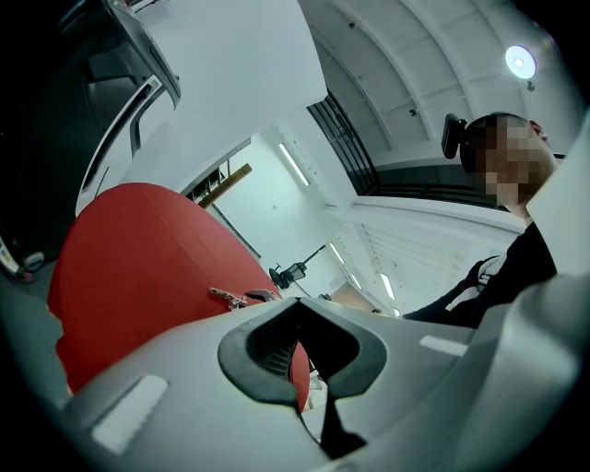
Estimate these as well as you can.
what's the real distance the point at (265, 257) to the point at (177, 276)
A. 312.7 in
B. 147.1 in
B
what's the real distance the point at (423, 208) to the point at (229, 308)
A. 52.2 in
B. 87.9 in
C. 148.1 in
B
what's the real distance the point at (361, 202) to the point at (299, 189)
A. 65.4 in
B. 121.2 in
A
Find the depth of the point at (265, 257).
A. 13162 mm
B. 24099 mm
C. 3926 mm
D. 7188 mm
C
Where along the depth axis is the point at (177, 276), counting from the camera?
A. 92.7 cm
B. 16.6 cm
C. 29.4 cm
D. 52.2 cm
C
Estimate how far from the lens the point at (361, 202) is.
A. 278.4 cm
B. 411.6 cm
A
